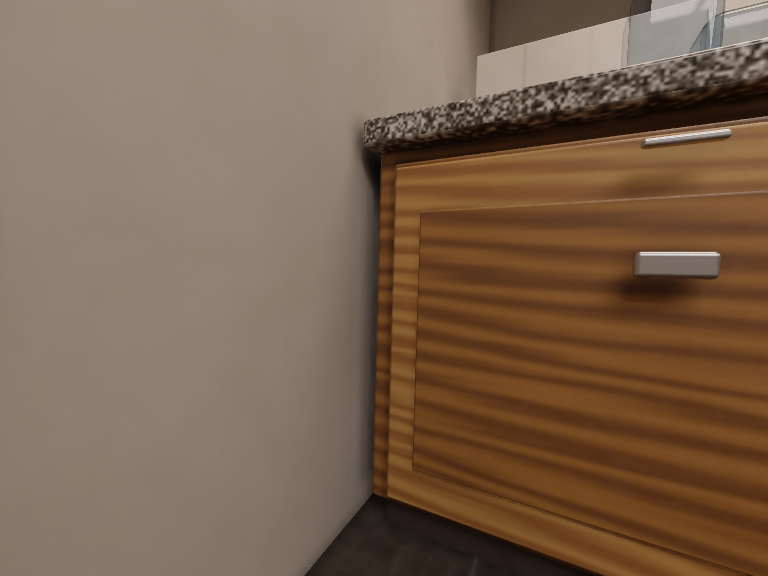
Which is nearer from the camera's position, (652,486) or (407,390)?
(652,486)

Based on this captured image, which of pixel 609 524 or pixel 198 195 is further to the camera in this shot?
pixel 609 524

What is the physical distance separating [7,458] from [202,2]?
54.6 cm

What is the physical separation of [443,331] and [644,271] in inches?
13.82

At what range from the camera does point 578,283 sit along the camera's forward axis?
586mm

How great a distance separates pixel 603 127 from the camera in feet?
1.943

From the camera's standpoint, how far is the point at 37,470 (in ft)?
1.027

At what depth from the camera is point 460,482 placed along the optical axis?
2.276 feet

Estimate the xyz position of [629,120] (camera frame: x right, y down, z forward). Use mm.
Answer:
(422, -288, 575)

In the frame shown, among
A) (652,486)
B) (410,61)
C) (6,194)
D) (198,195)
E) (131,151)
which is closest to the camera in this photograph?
(6,194)

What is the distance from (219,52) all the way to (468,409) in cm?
72.9

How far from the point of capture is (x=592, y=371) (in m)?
0.581

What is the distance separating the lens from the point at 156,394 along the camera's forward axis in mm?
405

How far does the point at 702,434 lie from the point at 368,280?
0.676 meters

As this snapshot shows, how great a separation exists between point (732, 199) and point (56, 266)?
850mm

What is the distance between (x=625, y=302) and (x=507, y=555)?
1.883 ft

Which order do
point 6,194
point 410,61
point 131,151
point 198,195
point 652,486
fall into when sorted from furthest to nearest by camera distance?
point 410,61 → point 652,486 → point 198,195 → point 131,151 → point 6,194

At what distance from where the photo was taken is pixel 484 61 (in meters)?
1.346

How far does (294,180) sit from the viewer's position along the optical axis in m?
0.599

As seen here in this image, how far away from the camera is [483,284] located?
65.9 cm

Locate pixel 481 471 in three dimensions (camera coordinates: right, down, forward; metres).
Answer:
(0.196, 0.369, 0.673)

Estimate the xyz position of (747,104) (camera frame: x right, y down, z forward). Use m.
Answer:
(0.553, -0.279, 0.509)

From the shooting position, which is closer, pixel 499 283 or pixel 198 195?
pixel 198 195
